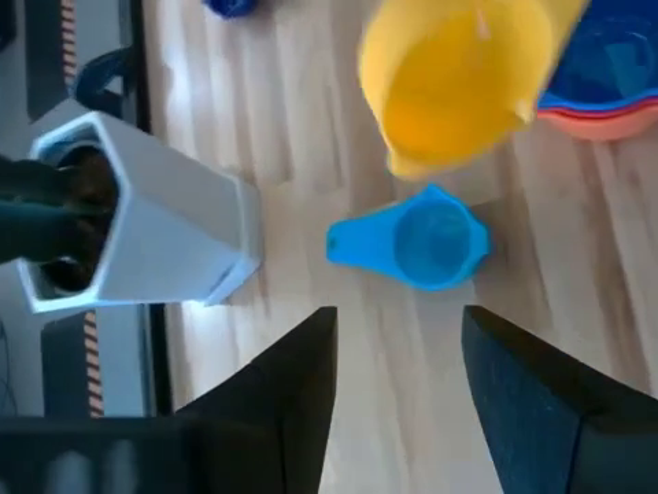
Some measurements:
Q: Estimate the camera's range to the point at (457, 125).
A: Maybe 17.7 centimetres.
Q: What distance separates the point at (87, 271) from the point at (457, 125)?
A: Best guess: 28.7 centimetres.
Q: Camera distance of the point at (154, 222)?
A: Depth: 30.2 centimetres.
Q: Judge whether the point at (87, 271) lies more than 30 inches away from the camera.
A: no
